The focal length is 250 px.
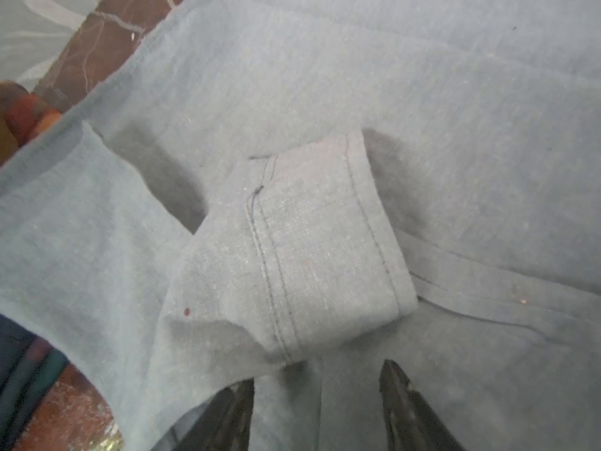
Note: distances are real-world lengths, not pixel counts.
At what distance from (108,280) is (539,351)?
0.192m

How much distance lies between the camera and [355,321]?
0.089m

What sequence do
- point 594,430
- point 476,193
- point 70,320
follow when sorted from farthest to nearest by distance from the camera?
point 70,320, point 476,193, point 594,430

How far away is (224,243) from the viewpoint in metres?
0.106

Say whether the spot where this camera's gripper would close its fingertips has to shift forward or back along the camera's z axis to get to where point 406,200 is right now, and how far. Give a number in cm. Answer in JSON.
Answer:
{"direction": "forward", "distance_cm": 2.5}

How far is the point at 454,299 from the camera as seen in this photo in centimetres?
10.0

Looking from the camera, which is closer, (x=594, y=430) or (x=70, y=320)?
(x=594, y=430)

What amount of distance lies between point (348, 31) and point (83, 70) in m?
0.265

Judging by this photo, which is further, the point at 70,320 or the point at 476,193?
the point at 70,320

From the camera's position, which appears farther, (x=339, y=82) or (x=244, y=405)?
(x=339, y=82)

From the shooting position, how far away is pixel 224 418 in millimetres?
68

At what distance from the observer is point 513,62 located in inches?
4.73

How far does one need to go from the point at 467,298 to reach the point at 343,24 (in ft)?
0.548

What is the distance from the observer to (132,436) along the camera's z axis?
113 mm

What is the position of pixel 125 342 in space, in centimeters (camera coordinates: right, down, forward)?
(-8.4, 5.3, 12.7)

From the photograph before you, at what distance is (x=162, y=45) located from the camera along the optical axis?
17.6 cm

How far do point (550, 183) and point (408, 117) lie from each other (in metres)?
0.067

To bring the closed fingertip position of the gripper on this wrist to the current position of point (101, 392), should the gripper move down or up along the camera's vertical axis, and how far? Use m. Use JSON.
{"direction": "down", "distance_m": 0.028}

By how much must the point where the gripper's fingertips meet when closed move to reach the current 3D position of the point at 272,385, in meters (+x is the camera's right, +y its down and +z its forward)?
(-0.016, 0.015, 0.019)

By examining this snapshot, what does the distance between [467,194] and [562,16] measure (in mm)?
99

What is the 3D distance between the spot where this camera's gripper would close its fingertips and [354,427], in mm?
30

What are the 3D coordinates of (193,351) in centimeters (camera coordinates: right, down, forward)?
(-4.0, 4.5, 9.9)

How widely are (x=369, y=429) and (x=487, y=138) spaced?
0.129 m

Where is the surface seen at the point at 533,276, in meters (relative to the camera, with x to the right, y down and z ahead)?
(0.092, 0.018, 0.094)

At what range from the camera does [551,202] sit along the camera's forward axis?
99mm

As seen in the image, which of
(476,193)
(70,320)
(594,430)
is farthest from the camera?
(70,320)
